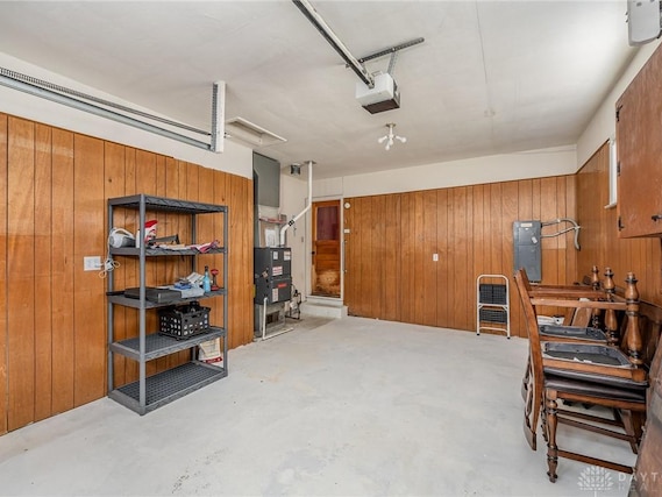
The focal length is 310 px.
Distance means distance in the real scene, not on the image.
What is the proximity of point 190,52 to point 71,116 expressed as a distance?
48.9 inches

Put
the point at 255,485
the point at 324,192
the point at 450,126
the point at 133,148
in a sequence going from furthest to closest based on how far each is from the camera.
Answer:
the point at 324,192
the point at 450,126
the point at 133,148
the point at 255,485

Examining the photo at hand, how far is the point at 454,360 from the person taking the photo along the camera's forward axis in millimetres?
3624

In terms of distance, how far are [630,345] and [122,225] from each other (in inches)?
155

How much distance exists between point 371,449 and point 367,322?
350cm

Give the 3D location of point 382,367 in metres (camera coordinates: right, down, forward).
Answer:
(0.57, 1.31, 3.43)

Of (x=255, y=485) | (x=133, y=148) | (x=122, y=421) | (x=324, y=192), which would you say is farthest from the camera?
(x=324, y=192)

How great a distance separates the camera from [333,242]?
637 centimetres

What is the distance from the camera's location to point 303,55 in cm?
233

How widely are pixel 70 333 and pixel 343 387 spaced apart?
7.84ft

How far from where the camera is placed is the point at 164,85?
280 cm

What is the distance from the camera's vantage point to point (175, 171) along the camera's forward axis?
134 inches

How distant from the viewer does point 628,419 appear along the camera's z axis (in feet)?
6.44

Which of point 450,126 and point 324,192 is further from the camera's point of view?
point 324,192

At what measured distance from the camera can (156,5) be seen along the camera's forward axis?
1.85 m

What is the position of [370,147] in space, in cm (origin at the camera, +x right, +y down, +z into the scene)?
(58, -146, 446)

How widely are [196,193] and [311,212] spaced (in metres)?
3.18

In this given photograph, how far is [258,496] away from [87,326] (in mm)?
2118

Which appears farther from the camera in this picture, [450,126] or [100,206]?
[450,126]

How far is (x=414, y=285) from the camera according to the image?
5444mm

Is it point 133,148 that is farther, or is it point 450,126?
point 450,126

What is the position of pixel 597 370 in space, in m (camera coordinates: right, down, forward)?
(1.49, 0.68, 1.71)

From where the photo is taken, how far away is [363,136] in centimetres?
404
